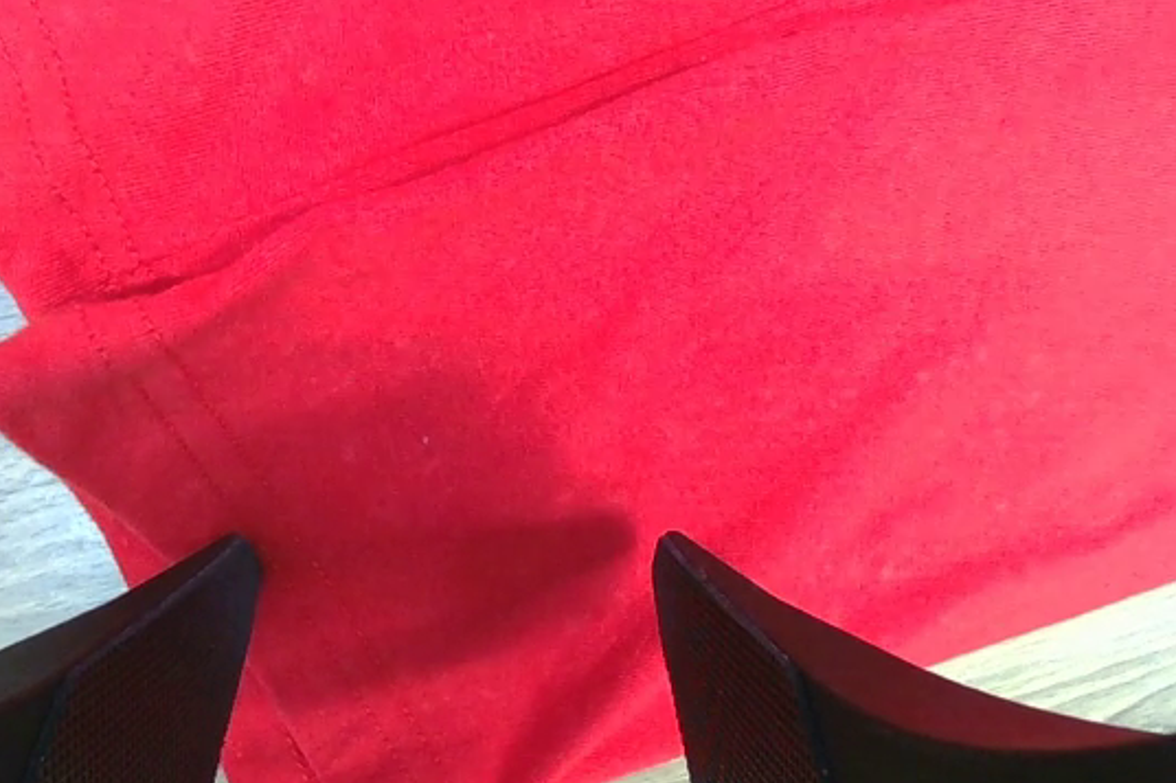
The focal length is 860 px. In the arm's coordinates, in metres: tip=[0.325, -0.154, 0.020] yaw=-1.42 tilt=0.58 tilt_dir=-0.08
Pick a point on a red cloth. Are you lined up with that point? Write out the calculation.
Red cloth: pixel (457, 253)
Going straight down, the gripper lands at: (446, 547)
Gap right in the picture ≈ 0.002 m
Gap up in the picture ≈ 0.051 m
Picture right, in the arm's axes = (cos(yaw), sin(yaw)) = (cos(-1.42), sin(-1.42)) = (0.150, -0.989)
Picture up, in the arm's axes = (-sin(yaw), cos(yaw)) = (0.989, 0.150)
Move = gap right × picture right + gap up × picture up = 0.002 × (0.150, -0.989) + 0.051 × (0.989, 0.150) = (0.051, 0.006) m
Goal = tip + move = (0.325, -0.154) + (0.051, 0.006) = (0.376, -0.148) m
Distance to move = √(0.051² + 0.006²) = 0.051 m
Lined up (within 0.02 m)? 0.051 ≥ 0.02, so no
